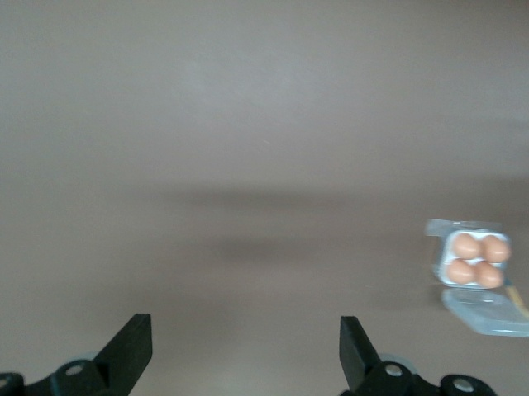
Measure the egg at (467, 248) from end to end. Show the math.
Physical size ≈ 4.6 cm
Opposite edges: (454, 238), (478, 256)
Size in the image = √((478 − 454)² + (256 − 238)²) = 30 px
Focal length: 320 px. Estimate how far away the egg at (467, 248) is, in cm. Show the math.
Distance from the camera = focal length × physical size ÷ size in the image = 320 × 4.6 ÷ 30 = 49.1 cm
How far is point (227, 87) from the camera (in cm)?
48.1
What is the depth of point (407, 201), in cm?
53.7
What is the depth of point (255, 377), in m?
0.60
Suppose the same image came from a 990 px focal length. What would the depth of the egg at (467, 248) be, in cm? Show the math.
Distance from the camera = focal length × physical size ÷ size in the image = 990 × 4.6 ÷ 30 = 151.8 cm
